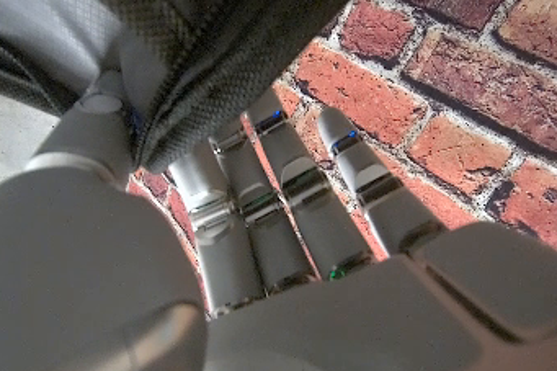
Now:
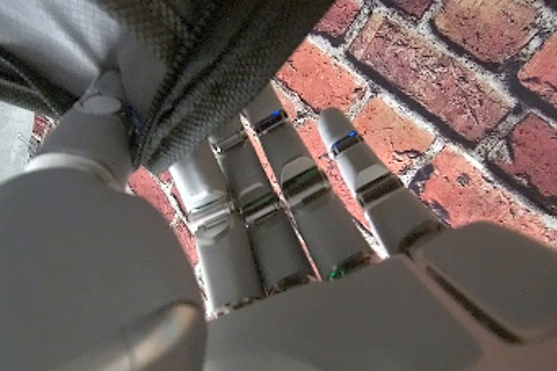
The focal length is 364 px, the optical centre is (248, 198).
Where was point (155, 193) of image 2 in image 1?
hidden
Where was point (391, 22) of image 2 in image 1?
[448, 37]
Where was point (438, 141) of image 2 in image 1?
[516, 155]
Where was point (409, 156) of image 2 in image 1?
[483, 174]
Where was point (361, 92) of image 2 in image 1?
[421, 112]
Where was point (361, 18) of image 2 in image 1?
[415, 38]
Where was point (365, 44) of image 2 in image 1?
[421, 63]
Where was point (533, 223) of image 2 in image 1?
out of view
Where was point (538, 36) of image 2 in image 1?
out of view
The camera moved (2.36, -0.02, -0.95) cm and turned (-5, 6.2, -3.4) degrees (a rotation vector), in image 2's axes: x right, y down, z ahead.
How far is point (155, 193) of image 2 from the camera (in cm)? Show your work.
Match in image 1: hidden, so can't triangulate
Depth ~ 68.0 cm
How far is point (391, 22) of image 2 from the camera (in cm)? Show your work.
Match in image 1: (448, 37)
Lens distortion: small, but non-square pixels can throw off triangulation
Depth ~ 41.9 cm
